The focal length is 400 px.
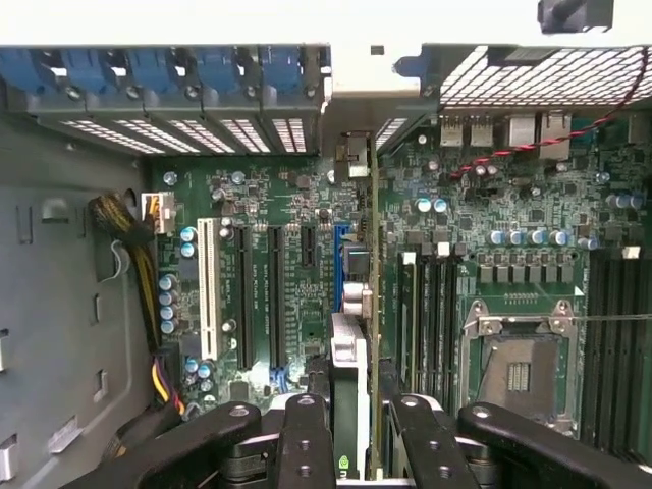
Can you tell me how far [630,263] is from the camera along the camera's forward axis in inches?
10.02

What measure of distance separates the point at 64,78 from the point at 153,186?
0.119 m

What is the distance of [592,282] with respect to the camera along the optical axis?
0.256 meters

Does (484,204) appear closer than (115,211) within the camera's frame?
No

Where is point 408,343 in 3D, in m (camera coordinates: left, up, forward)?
(-0.053, -0.060, 0.256)

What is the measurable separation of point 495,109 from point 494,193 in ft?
0.161

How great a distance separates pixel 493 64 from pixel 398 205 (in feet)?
0.434

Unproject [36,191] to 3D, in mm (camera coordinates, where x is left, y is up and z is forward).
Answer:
(112, 23, 153)

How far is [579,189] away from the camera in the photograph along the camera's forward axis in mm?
253

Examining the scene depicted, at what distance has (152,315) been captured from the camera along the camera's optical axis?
0.806ft

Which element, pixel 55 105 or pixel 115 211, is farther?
pixel 115 211

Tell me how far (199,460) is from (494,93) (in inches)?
7.62

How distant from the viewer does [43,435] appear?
0.513 ft

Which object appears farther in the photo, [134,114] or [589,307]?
[589,307]

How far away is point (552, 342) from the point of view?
10.18 inches

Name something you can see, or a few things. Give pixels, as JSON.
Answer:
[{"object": "gpu", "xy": [373, 306]}]

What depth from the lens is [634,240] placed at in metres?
0.252

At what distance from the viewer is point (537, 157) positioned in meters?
0.224
